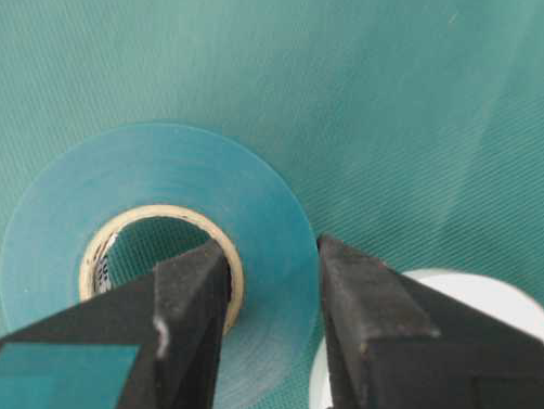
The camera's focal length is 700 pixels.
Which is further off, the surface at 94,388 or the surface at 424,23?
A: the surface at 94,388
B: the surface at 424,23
B
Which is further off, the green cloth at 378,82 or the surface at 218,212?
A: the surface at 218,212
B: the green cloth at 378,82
B
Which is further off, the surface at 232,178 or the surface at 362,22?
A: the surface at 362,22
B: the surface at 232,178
A
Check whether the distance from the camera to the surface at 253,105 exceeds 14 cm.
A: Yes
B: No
A
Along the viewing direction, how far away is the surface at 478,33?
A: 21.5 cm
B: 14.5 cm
A
